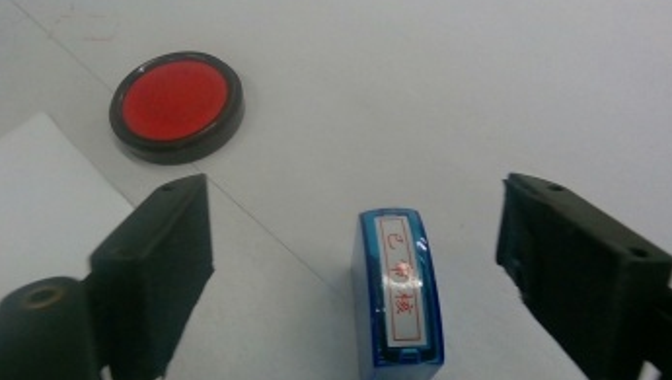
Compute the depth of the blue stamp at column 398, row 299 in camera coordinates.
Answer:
11.6 centimeters
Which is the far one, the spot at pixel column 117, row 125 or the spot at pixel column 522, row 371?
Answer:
the spot at pixel column 117, row 125
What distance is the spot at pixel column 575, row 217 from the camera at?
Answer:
8.0 centimeters
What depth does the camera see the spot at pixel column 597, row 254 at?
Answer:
7.4 centimeters
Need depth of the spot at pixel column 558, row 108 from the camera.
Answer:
22.7 centimeters
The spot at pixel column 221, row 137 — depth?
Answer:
20.8 centimeters
